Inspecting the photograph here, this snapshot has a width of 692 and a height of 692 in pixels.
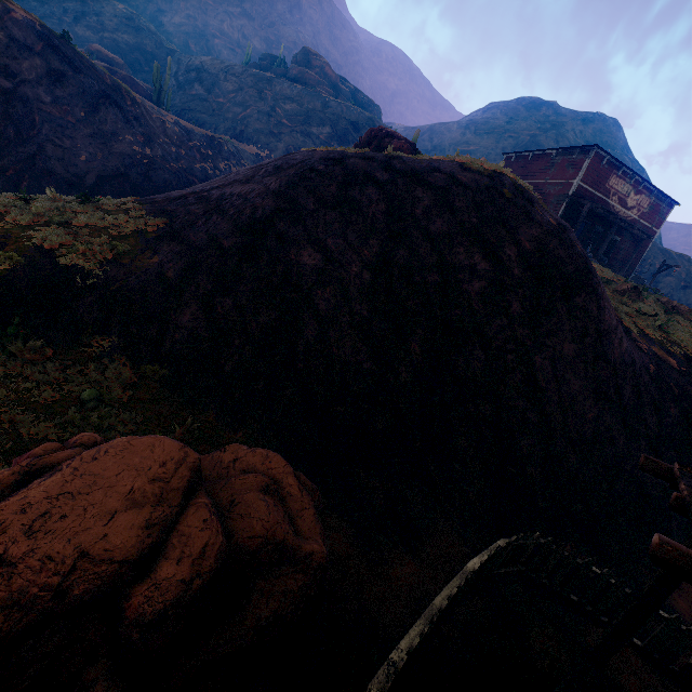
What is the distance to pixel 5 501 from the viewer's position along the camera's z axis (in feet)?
9.19

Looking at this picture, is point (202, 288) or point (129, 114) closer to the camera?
point (202, 288)

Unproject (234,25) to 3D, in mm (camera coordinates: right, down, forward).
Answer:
(-21286, -60979, 65812)

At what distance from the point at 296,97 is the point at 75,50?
28.3 meters

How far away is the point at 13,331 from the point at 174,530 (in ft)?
25.0

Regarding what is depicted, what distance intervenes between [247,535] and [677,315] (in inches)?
822

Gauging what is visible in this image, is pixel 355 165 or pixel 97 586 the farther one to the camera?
pixel 355 165

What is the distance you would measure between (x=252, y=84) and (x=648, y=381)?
5551cm

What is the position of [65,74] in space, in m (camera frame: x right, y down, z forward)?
(-17.52, -16.98, 21.61)

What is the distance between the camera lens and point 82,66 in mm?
23281

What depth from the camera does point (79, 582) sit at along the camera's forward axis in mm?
2469

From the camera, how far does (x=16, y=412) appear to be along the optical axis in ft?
19.5

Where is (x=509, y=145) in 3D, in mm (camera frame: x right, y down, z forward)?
(26927, -32970, 56875)

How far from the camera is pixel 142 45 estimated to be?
51.0 m

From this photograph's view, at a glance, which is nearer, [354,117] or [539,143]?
[354,117]

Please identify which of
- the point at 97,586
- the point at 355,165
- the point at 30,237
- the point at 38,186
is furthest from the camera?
the point at 38,186

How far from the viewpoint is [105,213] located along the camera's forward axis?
11773mm

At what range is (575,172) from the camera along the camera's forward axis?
22641 millimetres

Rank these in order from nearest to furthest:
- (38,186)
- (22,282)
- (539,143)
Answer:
(22,282) → (38,186) → (539,143)

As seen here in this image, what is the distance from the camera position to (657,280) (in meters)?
38.9

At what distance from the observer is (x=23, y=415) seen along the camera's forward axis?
6.00 m

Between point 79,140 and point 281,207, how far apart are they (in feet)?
58.8

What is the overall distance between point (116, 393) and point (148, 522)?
17.6 feet
